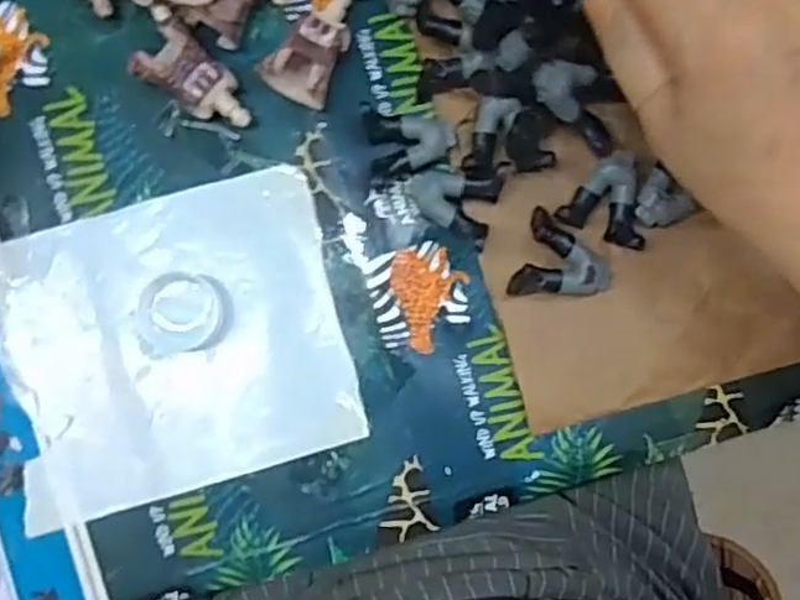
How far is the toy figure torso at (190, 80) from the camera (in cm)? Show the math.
Edge pixels: (161, 31), (251, 118)
Real size: about 5.2 cm
Size in the image = sqrt((251 - 161)^2 + (118 - 31)^2) = 125 px
Focal length: about 780 px
Depth = focal length * real size / size in the image = 780 * 5.2 / 125 = 32.4 cm
